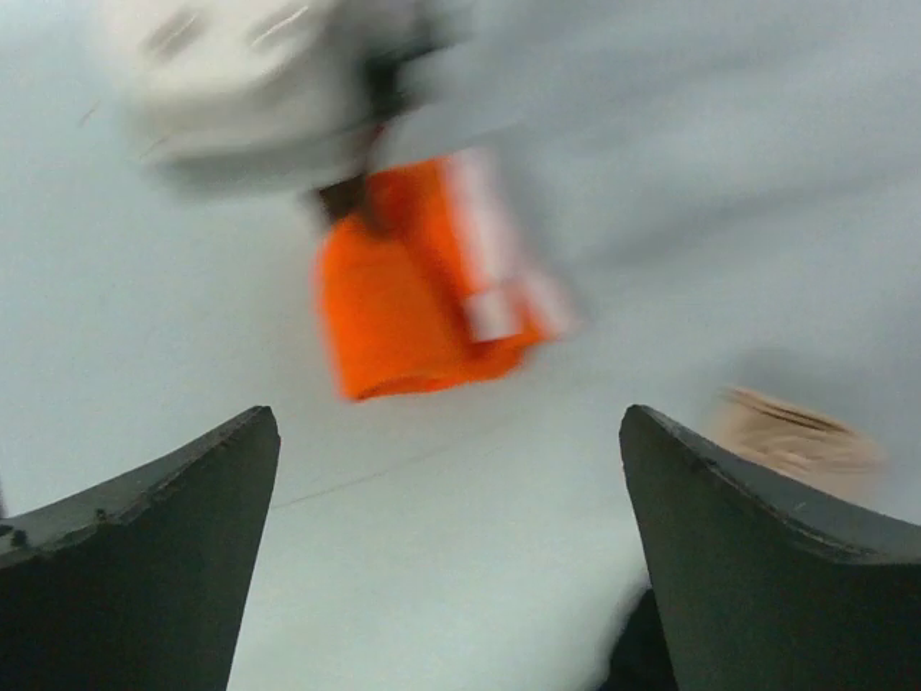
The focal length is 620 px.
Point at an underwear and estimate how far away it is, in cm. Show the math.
Position in the image: (443, 303)
Edge pixels: (410, 165), (463, 383)
Size in pixels = √((463 - 410)² + (383 - 165)²) = 224 px
True size ≈ 11.4 cm
Depth = focal length × true size / size in pixels = 620 × 11.4 / 224 = 31.6 cm
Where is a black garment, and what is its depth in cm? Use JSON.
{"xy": [631, 651], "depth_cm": 27.0}
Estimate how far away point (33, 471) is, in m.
0.27
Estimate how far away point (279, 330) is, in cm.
30.4
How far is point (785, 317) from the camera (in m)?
0.35
